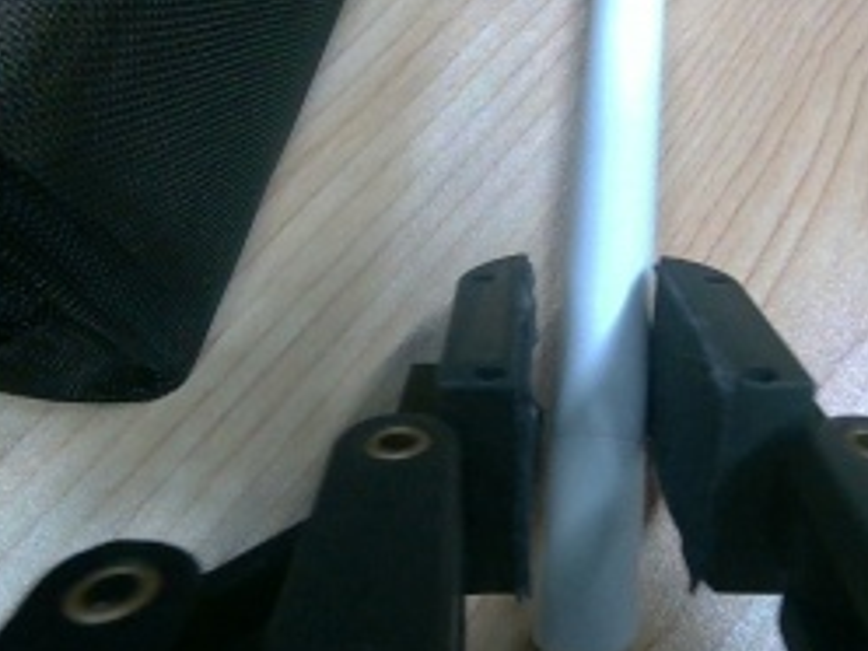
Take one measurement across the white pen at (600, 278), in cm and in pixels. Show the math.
Real size: about 1.0 cm
Edges: (568, 276), (648, 281)
Size in the image = sqrt((648 - 568)^2 + (281 - 276)^2) = 80 px
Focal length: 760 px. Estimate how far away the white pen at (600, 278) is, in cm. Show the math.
Depth = focal length * real size / size in the image = 760 * 1.0 / 80 = 9.5 cm
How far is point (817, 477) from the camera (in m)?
0.067
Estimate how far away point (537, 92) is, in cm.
13.1
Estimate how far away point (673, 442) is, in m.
0.088
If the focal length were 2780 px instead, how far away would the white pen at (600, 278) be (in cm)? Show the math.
Depth = focal length * real size / size in the image = 2780 * 1.0 / 80 = 34.8 cm
